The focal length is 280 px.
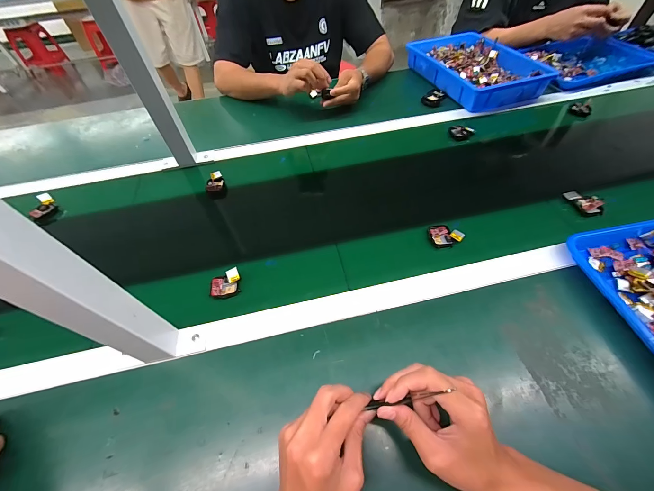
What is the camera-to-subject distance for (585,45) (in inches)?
34.51

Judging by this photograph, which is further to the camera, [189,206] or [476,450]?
[189,206]

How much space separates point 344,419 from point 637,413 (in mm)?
351

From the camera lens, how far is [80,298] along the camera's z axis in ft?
0.815

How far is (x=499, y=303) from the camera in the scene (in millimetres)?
400

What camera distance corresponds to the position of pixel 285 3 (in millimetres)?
793

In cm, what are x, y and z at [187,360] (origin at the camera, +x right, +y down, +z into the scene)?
(-18.8, 15.6, 37.1)

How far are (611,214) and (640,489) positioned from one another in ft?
1.885

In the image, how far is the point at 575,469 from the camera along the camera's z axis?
28.9cm

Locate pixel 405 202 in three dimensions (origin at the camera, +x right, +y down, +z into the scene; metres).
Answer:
(0.171, -0.093, 0.601)

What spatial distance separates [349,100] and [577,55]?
81.7 centimetres

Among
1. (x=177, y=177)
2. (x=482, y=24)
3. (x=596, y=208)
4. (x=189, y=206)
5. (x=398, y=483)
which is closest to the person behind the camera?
(x=398, y=483)

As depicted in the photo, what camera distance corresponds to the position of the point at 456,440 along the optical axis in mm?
242

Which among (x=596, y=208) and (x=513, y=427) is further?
(x=596, y=208)

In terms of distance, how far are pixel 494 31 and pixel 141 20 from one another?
1.807 meters

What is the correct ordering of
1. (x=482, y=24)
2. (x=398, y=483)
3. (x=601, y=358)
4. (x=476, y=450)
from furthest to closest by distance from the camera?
1. (x=482, y=24)
2. (x=601, y=358)
3. (x=398, y=483)
4. (x=476, y=450)

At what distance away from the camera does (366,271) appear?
452mm

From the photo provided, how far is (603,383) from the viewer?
337mm

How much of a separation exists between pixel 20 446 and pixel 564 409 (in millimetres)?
648

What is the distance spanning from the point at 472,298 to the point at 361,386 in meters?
0.206

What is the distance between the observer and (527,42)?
86.0 cm

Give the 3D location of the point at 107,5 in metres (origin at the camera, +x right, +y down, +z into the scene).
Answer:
(-0.324, -0.353, 0.407)

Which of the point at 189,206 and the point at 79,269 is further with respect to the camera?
the point at 189,206
